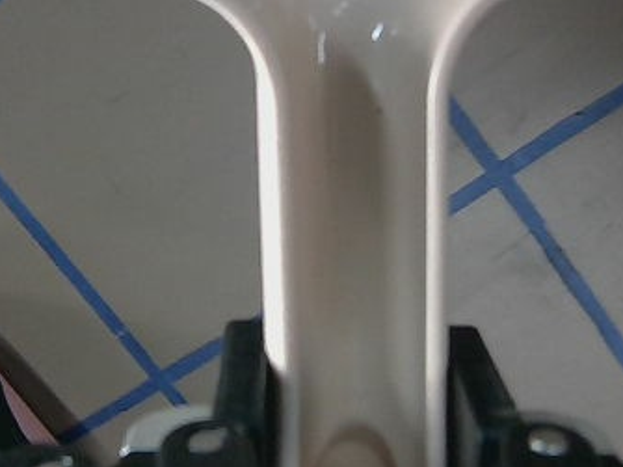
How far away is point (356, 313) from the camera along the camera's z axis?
0.146m

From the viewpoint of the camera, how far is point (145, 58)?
0.443 meters

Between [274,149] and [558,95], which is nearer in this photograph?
[274,149]

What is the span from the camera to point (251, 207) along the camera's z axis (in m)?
0.459

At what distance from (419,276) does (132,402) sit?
0.400m

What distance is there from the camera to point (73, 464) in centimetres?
10.3

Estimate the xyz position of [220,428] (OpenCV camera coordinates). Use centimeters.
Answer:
(-1.2, 2.5, 11.0)

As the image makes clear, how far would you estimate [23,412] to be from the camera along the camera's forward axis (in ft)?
1.717

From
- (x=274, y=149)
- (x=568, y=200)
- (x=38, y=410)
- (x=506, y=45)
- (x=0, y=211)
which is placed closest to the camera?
(x=274, y=149)

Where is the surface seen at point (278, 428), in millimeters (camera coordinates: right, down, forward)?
(-5, 31, 140)

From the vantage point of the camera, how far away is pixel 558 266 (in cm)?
45.5

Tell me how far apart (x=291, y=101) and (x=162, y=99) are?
32.4 centimetres

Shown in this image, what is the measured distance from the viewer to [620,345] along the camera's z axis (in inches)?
18.41

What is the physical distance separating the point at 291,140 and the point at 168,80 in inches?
12.64

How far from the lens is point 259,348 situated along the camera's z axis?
14.1 centimetres

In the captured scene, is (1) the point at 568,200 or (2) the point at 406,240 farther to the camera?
(1) the point at 568,200

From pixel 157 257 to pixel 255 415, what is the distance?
0.366m

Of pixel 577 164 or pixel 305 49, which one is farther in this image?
pixel 577 164

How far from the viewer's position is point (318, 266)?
0.470ft

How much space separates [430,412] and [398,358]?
0.034 feet

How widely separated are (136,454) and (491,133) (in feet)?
1.146

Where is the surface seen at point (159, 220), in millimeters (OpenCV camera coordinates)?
(-84, -7, 472)

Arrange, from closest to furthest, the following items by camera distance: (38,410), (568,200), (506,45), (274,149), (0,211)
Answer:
(274,149) < (506,45) < (568,200) < (0,211) < (38,410)
